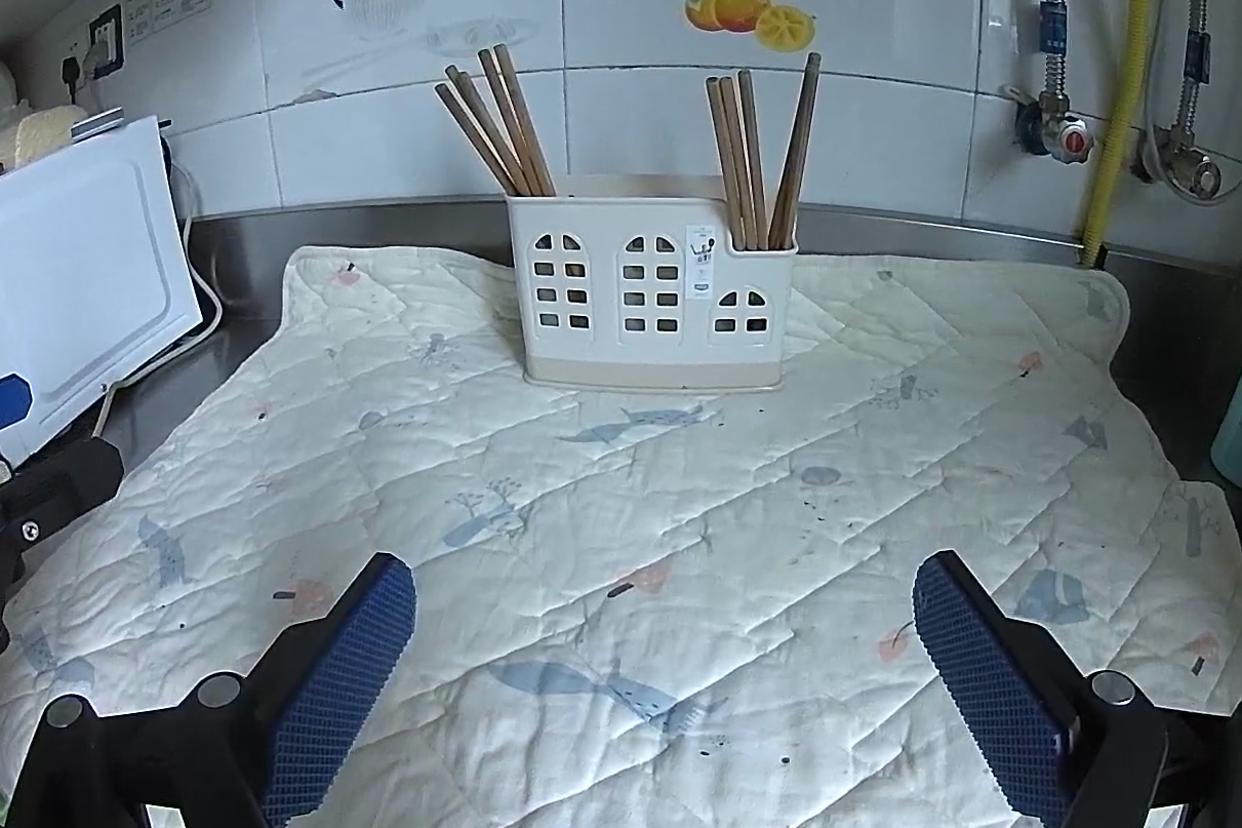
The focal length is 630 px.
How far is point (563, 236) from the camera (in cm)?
40.5
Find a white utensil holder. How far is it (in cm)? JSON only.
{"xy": [636, 293], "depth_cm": 42.1}
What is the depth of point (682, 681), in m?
0.250
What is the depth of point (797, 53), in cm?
43.1
